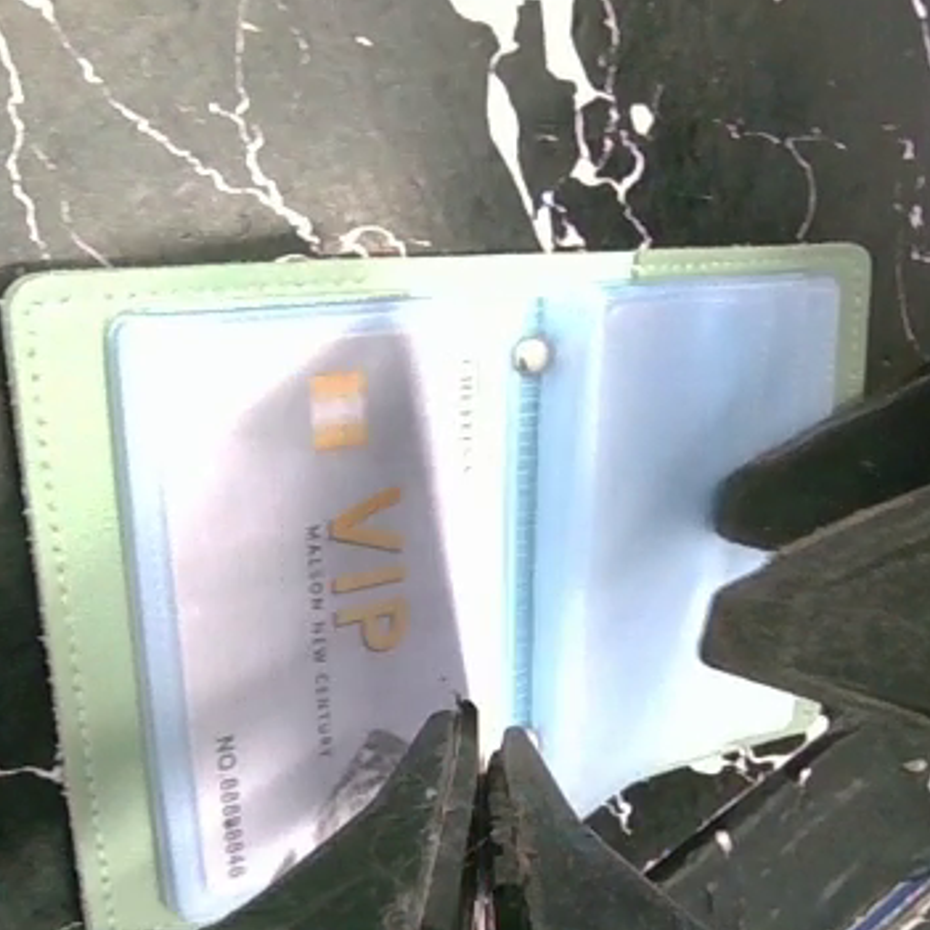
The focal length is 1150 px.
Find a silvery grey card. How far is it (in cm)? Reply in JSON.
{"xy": [287, 528], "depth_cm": 16.8}
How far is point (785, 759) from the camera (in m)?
0.262
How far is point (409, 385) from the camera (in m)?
0.172
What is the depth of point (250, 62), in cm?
15.4
